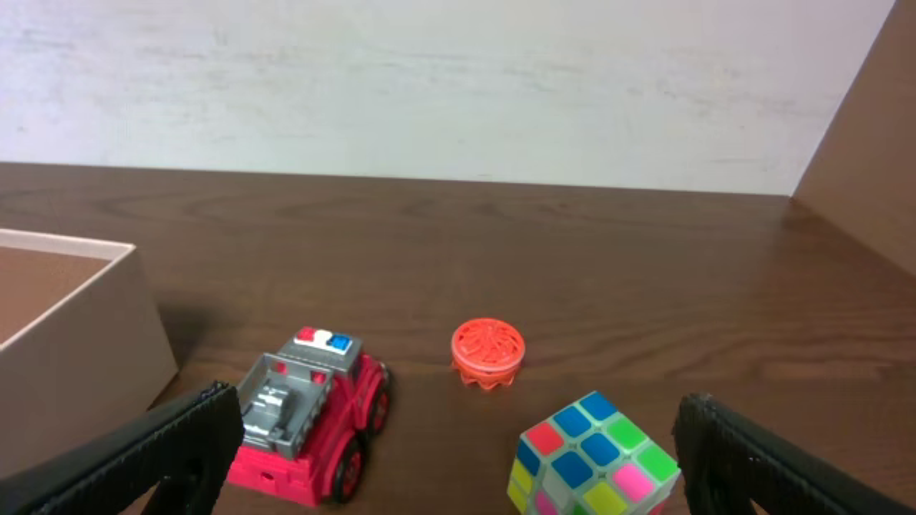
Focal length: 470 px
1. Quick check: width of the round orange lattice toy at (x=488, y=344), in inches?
Approximately 1.9 in.
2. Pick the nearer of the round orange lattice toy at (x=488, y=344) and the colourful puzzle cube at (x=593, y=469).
That's the colourful puzzle cube.
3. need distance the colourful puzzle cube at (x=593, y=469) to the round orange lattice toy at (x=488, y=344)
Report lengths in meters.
I get 0.124 m.
